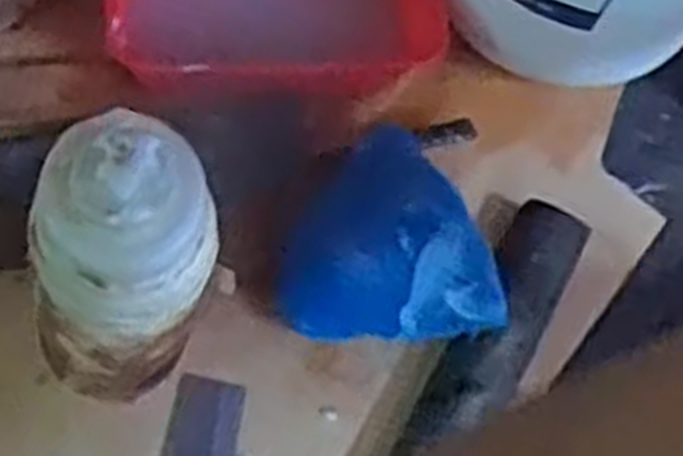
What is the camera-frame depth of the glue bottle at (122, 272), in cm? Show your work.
Opposite edges: (122, 107), (122, 400)
Actual size across the view ≈ 11.5 cm
Size in pixels = 400 - 107 = 293 px
Focal length ≈ 1150 px
Depth = focal length × actual size / size in pixels = 1150 × 11.5 / 293 = 45.1 cm
